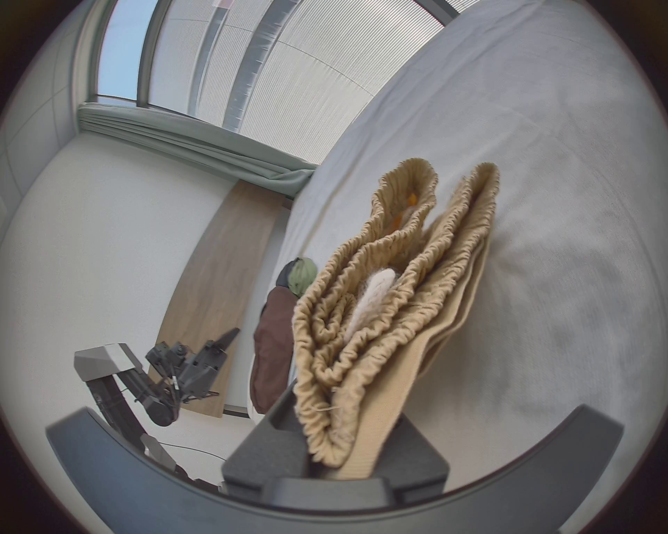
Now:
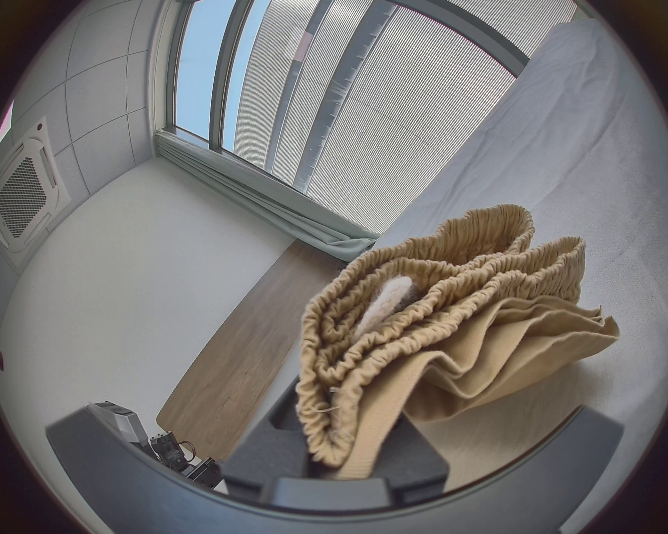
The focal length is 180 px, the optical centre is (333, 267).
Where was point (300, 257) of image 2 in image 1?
[245, 196]
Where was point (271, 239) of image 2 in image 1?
[212, 185]
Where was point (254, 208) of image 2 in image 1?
[191, 157]
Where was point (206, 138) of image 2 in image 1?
[132, 97]
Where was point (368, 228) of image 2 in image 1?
[307, 159]
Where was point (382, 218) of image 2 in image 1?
[319, 148]
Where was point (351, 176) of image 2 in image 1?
[287, 111]
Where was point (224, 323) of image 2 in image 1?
[184, 270]
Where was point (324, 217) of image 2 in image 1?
[263, 153]
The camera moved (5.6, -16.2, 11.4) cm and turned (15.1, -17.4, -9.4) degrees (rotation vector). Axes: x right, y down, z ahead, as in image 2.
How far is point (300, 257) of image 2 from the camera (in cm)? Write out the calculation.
In image 1: (245, 196)
Lens distortion: too large to triangulate
Estimated depth ≈ 128.4 cm
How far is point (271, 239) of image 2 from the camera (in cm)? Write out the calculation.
In image 1: (212, 185)
Lens distortion: too large to triangulate
Estimated depth ≈ 131.8 cm
